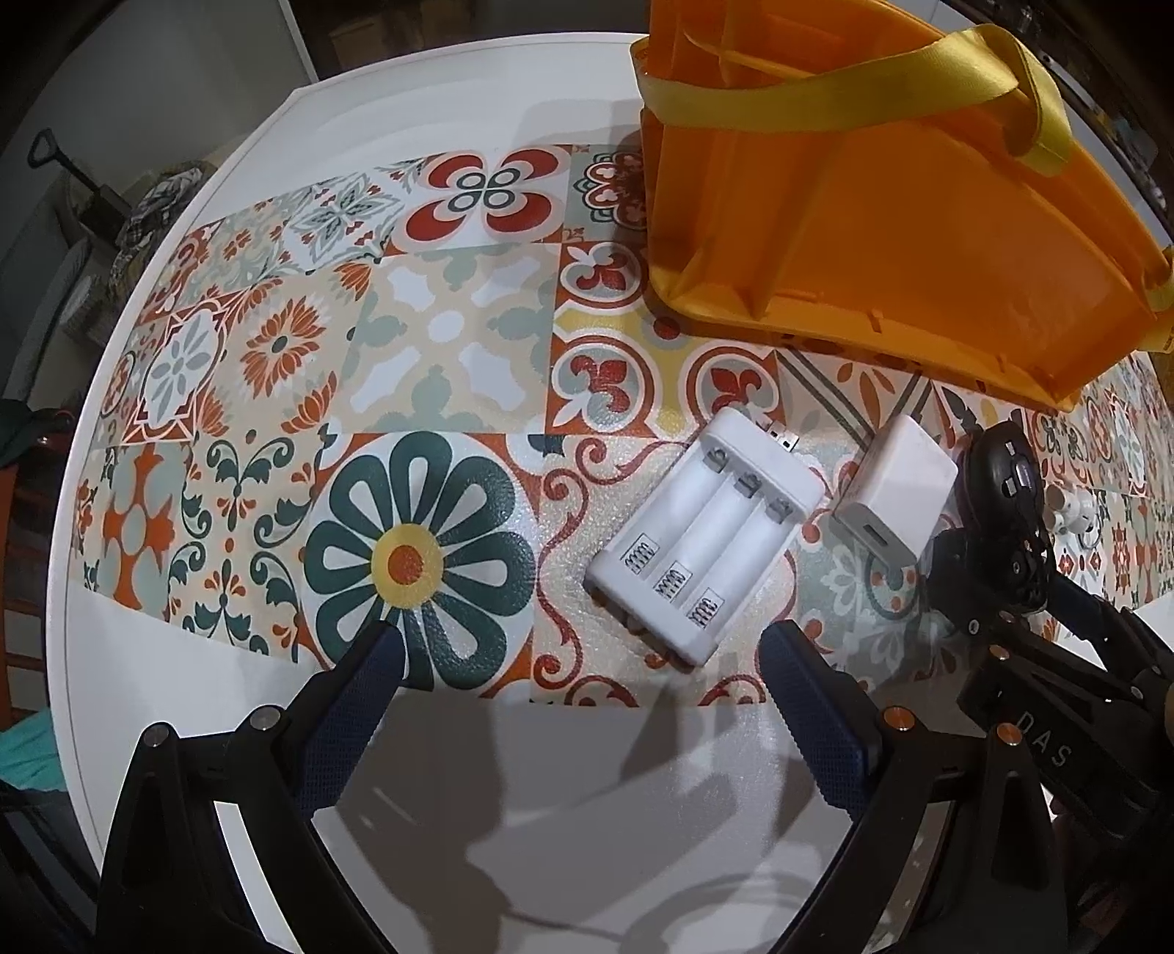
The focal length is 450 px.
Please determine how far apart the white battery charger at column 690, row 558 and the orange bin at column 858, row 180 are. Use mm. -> 132mm
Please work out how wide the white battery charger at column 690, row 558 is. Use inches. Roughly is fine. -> roughly 2in
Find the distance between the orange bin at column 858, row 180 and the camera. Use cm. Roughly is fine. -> The depth is 9cm.
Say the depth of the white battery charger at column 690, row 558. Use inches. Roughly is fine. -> The camera is 6in from the white battery charger at column 690, row 558.
